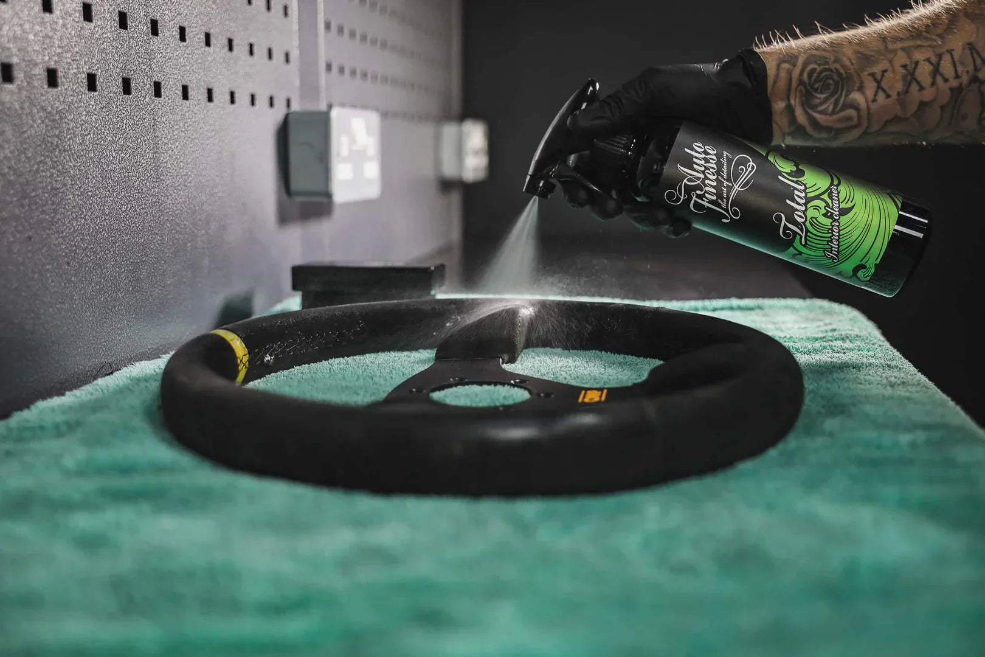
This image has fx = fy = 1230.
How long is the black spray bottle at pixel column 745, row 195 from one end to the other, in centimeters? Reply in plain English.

At its longest, the black spray bottle at pixel column 745, row 195 measures roughly 25.5cm.

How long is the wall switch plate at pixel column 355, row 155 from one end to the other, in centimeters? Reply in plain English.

At its longest, the wall switch plate at pixel column 355, row 155 measures roughly 8.5cm.

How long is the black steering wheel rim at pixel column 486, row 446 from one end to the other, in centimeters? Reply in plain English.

At its longest, the black steering wheel rim at pixel column 486, row 446 measures roughly 32.1cm.

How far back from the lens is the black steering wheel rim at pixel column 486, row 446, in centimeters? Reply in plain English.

The black steering wheel rim at pixel column 486, row 446 lies at roughly 58.7cm from the camera.

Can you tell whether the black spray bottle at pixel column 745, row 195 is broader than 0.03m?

Yes.

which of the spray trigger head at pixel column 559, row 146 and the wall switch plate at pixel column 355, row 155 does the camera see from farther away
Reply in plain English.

Of the spray trigger head at pixel column 559, row 146 and the wall switch plate at pixel column 355, row 155, the more distant from the viewpoint is the wall switch plate.

